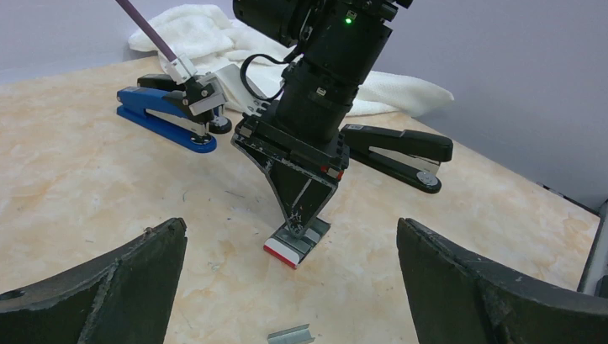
**Question:** Who's closer to the camera, the point at (x=548, y=169) or the point at (x=323, y=49)?
**Answer:** the point at (x=323, y=49)

**Question:** Who's closer to the camera, the point at (x=168, y=108) or the point at (x=302, y=179)?
**Answer:** the point at (x=302, y=179)

**Question:** Who's closer to the camera, the point at (x=17, y=264) or the point at (x=109, y=337)?
**Answer:** the point at (x=109, y=337)

**Question:** camera to the point at (x=388, y=65) distance pls
Use centimetres.
**Answer:** approximately 72.3 cm

